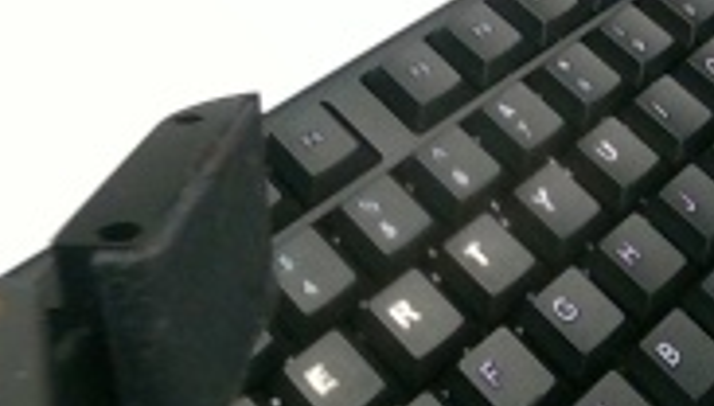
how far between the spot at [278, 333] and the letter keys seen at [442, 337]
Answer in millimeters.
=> 29 millimeters
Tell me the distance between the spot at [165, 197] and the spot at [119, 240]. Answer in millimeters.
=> 7 millimeters
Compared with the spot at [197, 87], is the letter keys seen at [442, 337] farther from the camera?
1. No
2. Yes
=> 1
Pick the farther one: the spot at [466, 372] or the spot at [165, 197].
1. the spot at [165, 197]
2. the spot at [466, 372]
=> 2
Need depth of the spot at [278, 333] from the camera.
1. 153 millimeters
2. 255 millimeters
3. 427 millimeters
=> 1
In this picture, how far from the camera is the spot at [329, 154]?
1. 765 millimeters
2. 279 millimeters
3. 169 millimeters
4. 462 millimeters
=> 3
